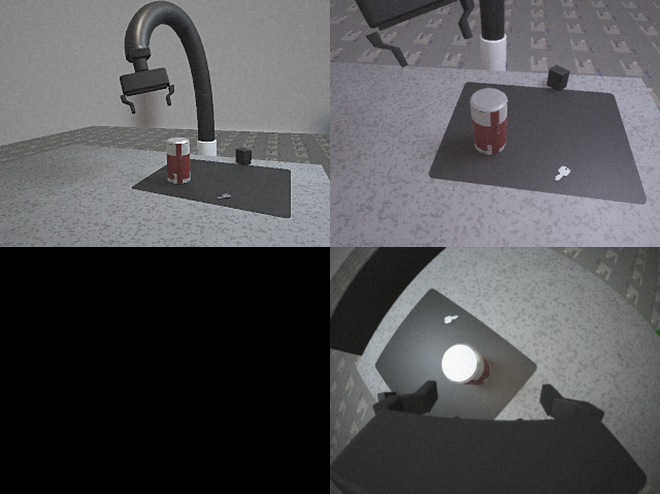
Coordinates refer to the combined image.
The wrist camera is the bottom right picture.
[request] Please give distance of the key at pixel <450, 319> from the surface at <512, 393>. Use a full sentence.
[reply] The Euclidean distance from the key at pixel <450, 319> to the surface at <512, 393> measures 24.4 centimetres.
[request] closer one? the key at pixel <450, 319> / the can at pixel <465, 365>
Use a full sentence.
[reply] Between the can at pixel <465, 365> and the key at pixel <450, 319>, the nearer to the camera turns out to be the can.
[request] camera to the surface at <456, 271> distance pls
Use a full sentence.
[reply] Judging by eye, the surface at <456, 271> is 40.1 centimetres from the camera.
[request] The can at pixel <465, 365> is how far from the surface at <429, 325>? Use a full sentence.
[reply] The surface at <429, 325> and the can at pixel <465, 365> are 23.5 centimetres apart.
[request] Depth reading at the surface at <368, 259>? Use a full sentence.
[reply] From the lens, the surface at <368, 259> is about 30.1 centimetres away.
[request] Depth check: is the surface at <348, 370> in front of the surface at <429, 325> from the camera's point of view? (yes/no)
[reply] no
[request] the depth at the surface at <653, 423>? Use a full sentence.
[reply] The estimated depth of the surface at <653, 423> from the camera is 27.8 centimetres.
